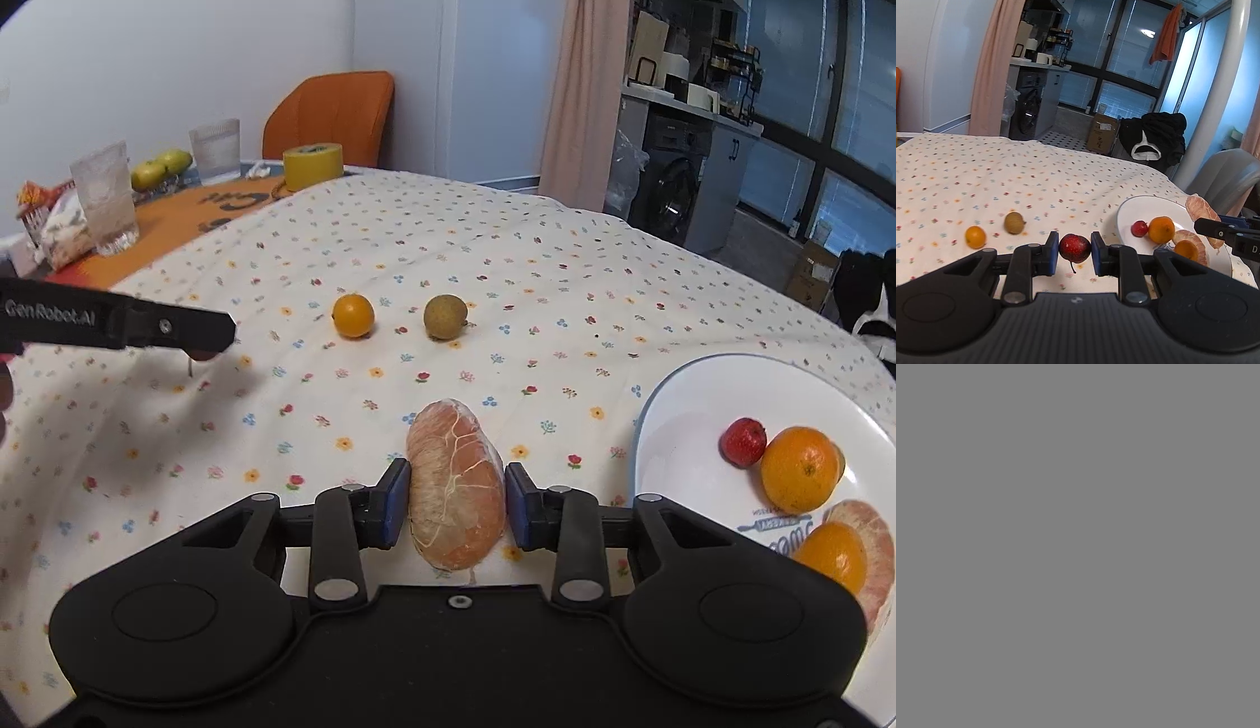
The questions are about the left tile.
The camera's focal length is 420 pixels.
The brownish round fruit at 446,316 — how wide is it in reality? approx. 0.026m
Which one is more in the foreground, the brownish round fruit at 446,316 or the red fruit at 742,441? the red fruit
